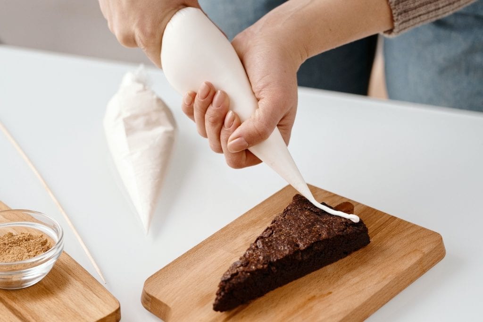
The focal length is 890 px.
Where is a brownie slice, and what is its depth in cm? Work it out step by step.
Pixel: (289, 250)
Edges: (213, 304), (352, 210)
Apparent size = √((352 − 213)² + (304 − 210)²) = 168 px
True size ≈ 12.5 cm
Distance = focal length × true size ÷ apparent size = 890 × 12.5 ÷ 168 = 66.2 cm
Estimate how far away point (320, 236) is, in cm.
66.8
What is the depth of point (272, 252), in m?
0.655
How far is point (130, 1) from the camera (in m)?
0.722
